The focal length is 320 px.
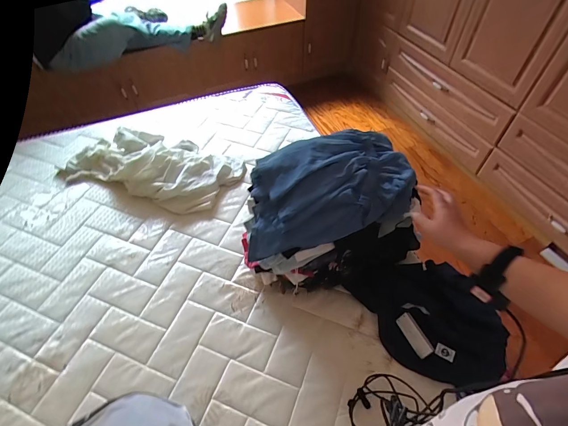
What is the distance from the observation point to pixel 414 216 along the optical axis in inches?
24.15

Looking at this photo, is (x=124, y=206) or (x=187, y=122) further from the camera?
(x=187, y=122)

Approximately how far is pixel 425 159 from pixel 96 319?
1923mm

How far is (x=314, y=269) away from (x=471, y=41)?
1.214 meters

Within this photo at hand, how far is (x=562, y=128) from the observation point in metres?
1.278

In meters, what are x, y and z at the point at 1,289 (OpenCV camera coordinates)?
(-0.896, 0.241, 1.014)

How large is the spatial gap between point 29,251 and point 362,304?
44.56 inches

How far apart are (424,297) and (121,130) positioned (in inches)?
52.42

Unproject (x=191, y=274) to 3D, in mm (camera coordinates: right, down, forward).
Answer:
(-307, 203, 1059)

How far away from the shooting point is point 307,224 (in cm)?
75.4

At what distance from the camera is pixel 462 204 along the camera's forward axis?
5.799ft

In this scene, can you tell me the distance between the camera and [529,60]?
1198 millimetres

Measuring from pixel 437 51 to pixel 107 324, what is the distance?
2.357 meters

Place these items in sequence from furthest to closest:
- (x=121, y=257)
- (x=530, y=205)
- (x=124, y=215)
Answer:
(x=530, y=205)
(x=124, y=215)
(x=121, y=257)

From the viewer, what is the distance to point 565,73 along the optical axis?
3.737 feet

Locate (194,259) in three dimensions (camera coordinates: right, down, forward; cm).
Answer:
(-30.7, 15.8, 109.6)

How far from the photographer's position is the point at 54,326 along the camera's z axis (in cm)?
94.7

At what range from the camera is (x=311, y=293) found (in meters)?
1.008

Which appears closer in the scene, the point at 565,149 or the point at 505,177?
the point at 565,149

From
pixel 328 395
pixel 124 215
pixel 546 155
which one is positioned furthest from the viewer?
pixel 546 155

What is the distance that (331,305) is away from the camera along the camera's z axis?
0.988 m

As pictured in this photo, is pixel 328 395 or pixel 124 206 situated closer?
pixel 328 395

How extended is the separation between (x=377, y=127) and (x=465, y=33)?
963 mm
